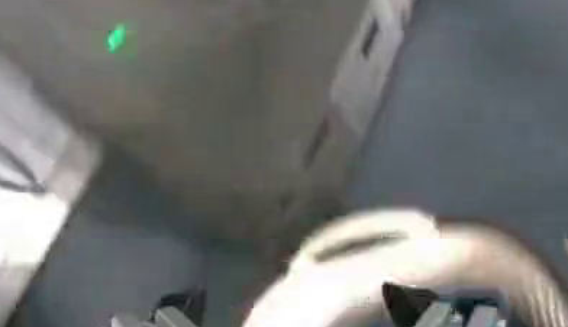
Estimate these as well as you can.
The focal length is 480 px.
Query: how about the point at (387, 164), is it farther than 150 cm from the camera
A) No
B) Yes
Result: A) No
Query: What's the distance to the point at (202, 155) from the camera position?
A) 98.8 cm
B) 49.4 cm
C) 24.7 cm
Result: B) 49.4 cm
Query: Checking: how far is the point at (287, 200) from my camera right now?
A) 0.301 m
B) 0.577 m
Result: B) 0.577 m
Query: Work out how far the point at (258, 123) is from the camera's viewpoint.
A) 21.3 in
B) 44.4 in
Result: A) 21.3 in
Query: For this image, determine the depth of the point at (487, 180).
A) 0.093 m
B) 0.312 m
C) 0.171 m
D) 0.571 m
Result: D) 0.571 m
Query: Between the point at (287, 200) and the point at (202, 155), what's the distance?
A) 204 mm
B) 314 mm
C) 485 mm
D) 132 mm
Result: D) 132 mm
